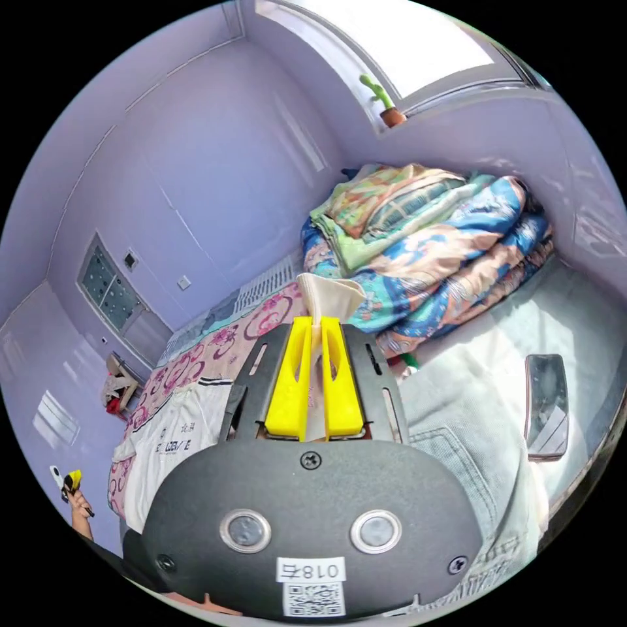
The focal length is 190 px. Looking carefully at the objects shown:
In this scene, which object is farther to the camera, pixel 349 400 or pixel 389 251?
pixel 389 251

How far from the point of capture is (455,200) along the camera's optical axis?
0.361 meters

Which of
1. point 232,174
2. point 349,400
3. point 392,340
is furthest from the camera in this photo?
point 232,174

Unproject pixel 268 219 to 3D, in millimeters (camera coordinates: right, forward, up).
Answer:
(-366, 1282, 773)

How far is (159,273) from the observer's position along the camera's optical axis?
132.7cm

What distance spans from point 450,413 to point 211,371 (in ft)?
2.684

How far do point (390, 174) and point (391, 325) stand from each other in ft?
2.551

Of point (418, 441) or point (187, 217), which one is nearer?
point (418, 441)

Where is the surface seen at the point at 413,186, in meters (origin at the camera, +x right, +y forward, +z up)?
(0.287, 0.422, 0.397)

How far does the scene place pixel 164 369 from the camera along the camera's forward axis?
104.7 cm

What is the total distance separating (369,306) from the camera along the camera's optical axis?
13.81 inches

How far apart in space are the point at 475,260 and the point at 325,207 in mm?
892

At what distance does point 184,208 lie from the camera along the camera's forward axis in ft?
3.608

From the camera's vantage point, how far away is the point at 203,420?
501mm

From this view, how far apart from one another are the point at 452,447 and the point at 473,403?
6.1 centimetres

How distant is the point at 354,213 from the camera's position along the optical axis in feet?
1.867

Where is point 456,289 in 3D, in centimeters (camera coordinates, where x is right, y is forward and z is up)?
(26.2, 28.6, 5.7)

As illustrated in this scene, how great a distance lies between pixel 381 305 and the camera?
0.336 metres

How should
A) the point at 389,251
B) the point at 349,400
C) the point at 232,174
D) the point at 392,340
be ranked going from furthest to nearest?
the point at 232,174 → the point at 389,251 → the point at 392,340 → the point at 349,400

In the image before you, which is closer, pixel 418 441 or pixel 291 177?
pixel 418 441

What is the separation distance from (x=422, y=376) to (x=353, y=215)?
0.549m

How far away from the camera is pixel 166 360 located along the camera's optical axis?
1.189m

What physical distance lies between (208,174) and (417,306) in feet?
5.350
